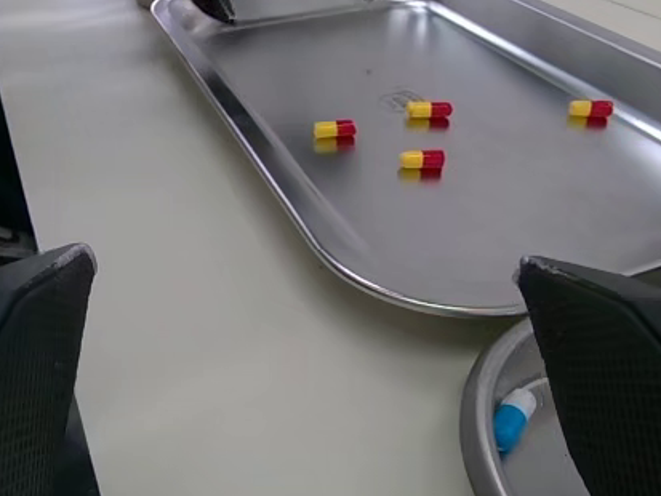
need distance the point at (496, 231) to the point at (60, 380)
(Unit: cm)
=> Around 19.5 centimetres.
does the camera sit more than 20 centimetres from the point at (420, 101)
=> Yes.
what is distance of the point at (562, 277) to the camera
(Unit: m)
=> Around 0.095 metres.
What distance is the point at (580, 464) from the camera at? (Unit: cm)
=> Around 9.1 centimetres.
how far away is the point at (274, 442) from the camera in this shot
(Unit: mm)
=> Around 172 millimetres.
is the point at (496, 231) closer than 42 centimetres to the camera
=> Yes.
